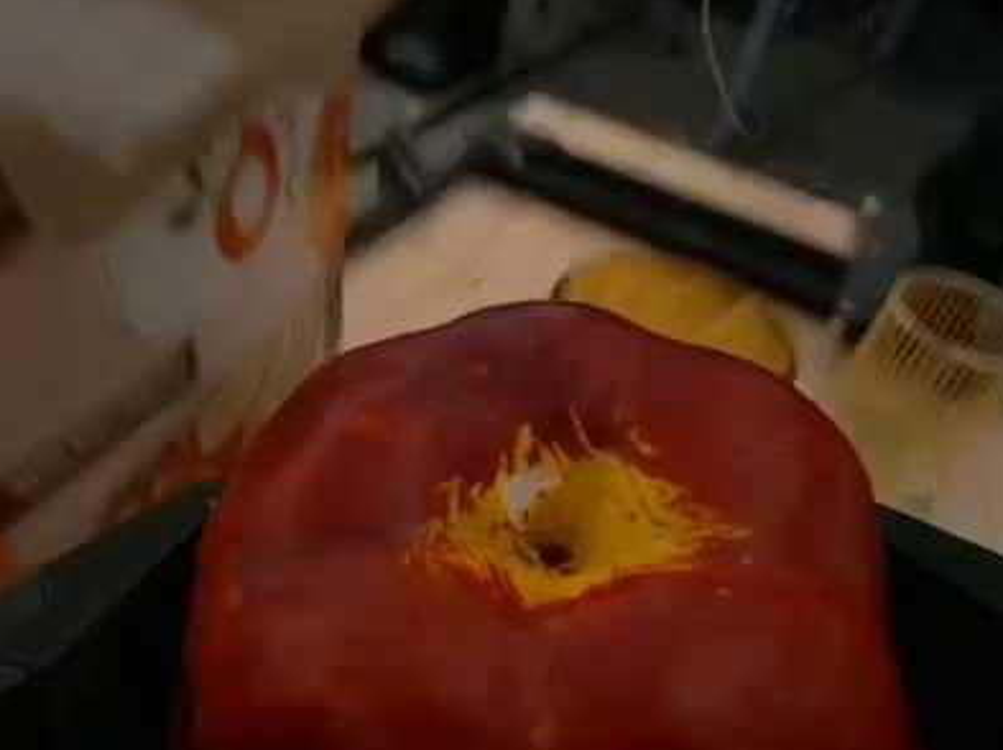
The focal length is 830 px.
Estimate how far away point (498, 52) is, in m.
3.311
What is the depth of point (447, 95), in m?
3.036
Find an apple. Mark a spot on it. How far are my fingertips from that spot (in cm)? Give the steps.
Where the fingertips would meet: at (529, 522), depth ≈ 11.0 cm
Apple: at (539, 616), depth ≈ 6.7 cm
Forward = object depth - fingertip depth = 6.7 - 11.0 = -4.3 cm
Right of the fingertips ≈ -0.3 cm
Down from the fingertips ≈ 0.0 cm
Total distance = √(forward² + right² + down²) = √((-4.3)² + (-0.3)² + 0.0²) = 4.3 cm
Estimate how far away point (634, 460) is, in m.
0.078
